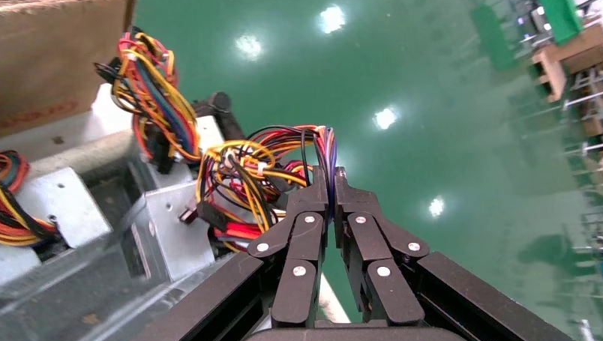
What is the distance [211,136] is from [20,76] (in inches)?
6.93

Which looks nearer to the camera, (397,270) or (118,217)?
(397,270)

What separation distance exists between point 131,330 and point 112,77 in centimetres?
29.6

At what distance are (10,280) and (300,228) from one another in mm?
249

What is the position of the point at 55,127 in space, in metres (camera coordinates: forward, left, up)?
(0.413, 0.308, 0.054)

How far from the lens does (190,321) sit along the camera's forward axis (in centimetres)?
7.4

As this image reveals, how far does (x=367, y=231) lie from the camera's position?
0.107 metres

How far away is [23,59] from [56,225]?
0.153 meters

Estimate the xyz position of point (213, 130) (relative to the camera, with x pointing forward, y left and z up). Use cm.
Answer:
(36.0, 9.6, 4.4)

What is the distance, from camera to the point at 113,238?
1.309 feet

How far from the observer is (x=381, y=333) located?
2.54 inches

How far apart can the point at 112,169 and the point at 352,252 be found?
1.215 ft

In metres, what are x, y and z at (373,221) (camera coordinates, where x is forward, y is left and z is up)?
(0.113, -0.025, -0.018)

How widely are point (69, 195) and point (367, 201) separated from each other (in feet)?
0.816

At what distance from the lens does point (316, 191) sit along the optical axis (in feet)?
0.452

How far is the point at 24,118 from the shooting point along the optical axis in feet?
1.207

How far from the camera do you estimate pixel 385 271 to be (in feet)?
0.289

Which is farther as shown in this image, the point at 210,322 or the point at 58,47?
the point at 58,47

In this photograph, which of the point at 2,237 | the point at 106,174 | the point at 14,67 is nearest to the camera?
the point at 2,237

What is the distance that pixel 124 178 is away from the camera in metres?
0.389

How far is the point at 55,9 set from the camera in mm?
263

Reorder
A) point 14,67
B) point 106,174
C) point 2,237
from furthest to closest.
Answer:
point 106,174, point 14,67, point 2,237

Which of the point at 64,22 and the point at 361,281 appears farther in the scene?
the point at 64,22
